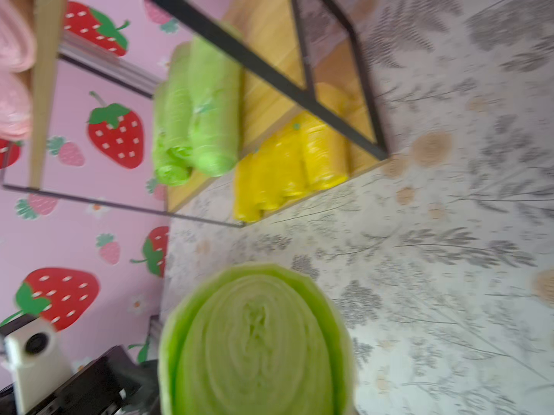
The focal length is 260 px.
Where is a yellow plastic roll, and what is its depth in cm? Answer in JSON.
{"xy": [325, 144], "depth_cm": 34.8}
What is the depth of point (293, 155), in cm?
38.2
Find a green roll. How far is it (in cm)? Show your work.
Pixel: (214, 71)
Edge pixels: (193, 106), (239, 106)
Size in the image = 239 - 193 = 46 px
True size: about 4.6 cm
Depth = focal length * true size / size in the image = 260 * 4.6 / 46 = 26.0 cm
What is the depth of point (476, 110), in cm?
27.2
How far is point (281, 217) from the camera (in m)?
0.469
